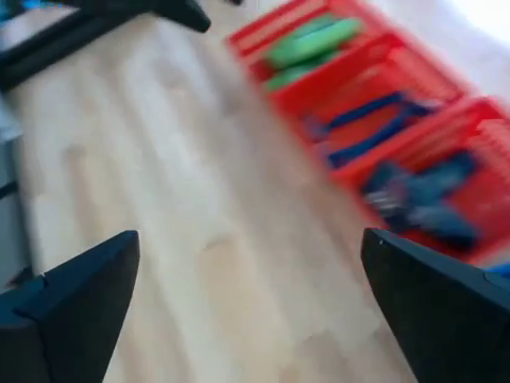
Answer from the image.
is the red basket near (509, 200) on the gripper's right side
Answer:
yes
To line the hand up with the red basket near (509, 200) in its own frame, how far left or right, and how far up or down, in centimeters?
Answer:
24.8 centimeters to the right, 6.3 centimeters down
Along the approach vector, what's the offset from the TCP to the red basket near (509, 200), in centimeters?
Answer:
around 19.3 centimeters
